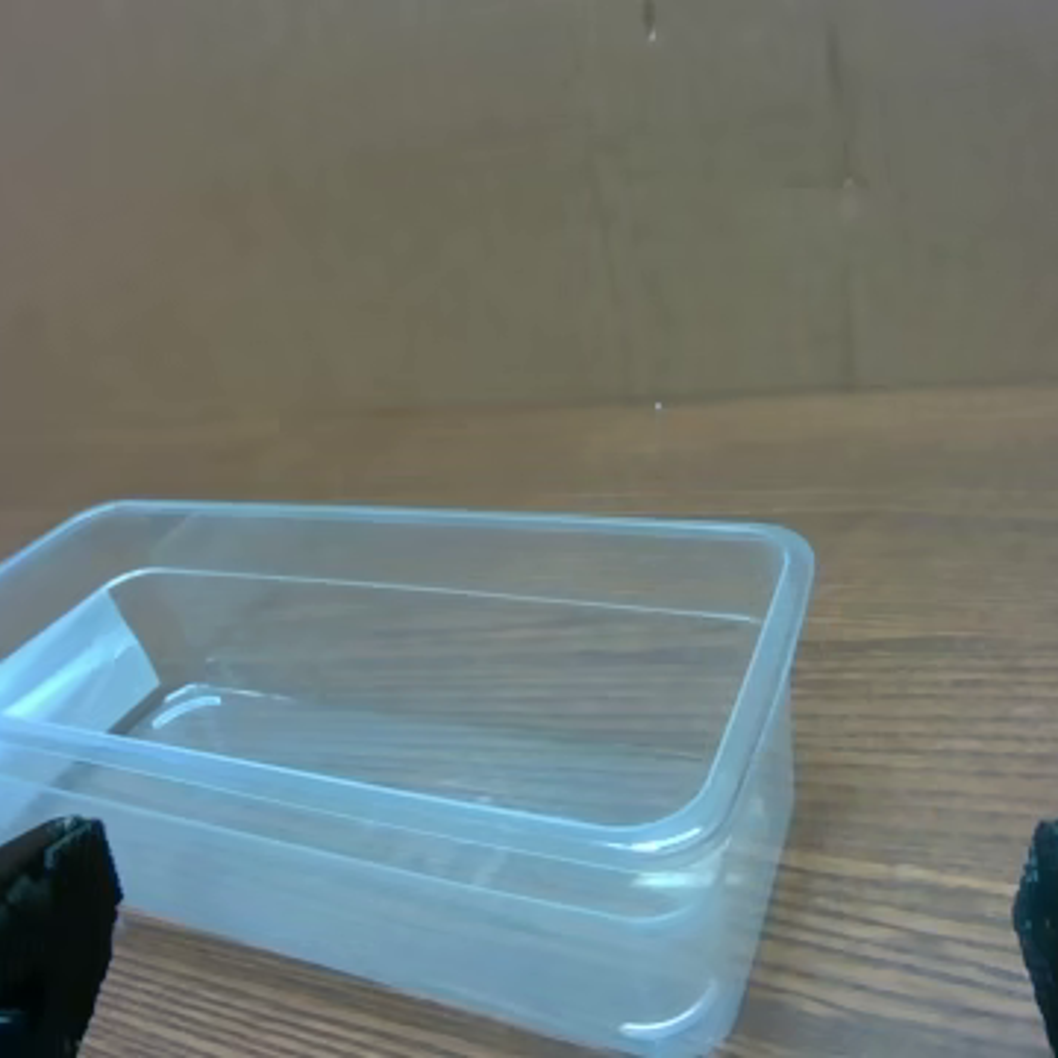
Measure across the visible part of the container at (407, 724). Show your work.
Real span ≈ 15.6 cm
Edge pixels: (298, 956), (341, 508)
Apparent span = √((341 − 298)² + (956 − 508)²) = 450 px
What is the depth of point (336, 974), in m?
0.30
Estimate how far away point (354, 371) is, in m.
0.73
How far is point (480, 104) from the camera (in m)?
0.59
